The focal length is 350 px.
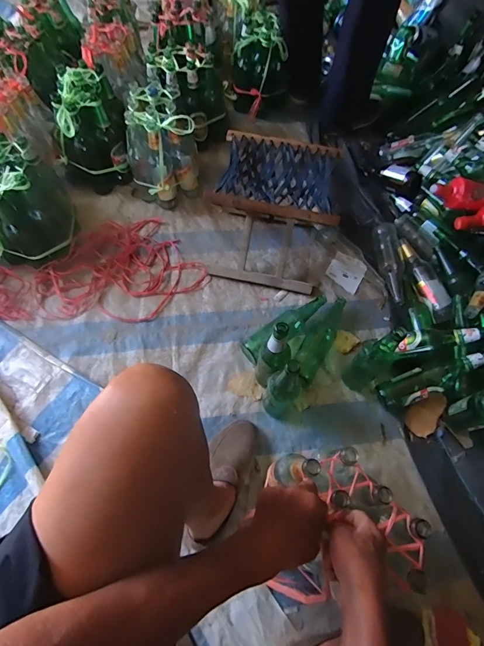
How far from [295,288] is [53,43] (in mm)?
1377

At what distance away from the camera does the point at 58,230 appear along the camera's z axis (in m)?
1.012

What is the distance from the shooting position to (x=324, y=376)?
0.898 meters

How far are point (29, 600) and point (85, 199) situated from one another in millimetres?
1159

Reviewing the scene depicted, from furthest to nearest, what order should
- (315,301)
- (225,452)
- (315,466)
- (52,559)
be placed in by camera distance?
(315,301)
(225,452)
(315,466)
(52,559)

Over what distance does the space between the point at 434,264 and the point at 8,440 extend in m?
1.233

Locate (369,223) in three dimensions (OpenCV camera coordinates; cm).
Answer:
(42.5, -33.0, 117.8)

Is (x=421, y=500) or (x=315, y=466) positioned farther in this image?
(x=421, y=500)

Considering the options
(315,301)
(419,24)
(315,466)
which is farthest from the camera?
(419,24)

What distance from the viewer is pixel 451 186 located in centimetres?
100.5

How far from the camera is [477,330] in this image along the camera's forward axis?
0.821 metres

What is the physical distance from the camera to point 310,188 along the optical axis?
34.33 inches

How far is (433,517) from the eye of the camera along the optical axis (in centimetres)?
76.5

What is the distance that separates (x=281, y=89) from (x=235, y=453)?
1.449 metres

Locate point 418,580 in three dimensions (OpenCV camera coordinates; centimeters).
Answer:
(24.7, 35.9, 49.5)

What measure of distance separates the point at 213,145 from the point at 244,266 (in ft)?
2.176

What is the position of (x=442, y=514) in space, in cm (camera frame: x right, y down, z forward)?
(44.4, 42.3, 78.2)

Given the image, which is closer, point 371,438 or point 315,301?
point 371,438

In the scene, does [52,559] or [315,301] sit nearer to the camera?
[52,559]

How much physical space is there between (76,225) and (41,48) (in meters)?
0.745

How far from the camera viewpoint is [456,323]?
0.928 metres

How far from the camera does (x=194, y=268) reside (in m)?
1.063

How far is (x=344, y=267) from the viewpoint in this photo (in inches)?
43.16
